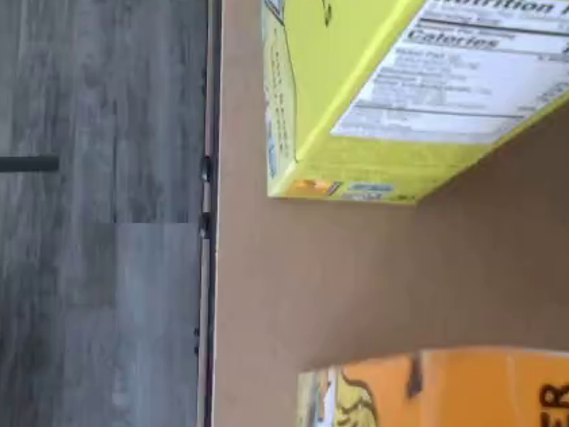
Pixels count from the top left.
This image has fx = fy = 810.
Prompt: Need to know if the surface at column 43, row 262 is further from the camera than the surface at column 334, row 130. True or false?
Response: true

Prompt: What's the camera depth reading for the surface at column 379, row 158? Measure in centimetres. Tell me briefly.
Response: In camera coordinates, the surface at column 379, row 158 has a depth of 21.6 cm.

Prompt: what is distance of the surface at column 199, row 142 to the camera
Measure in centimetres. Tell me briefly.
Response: The surface at column 199, row 142 appears at a camera distance of 102.0 cm.

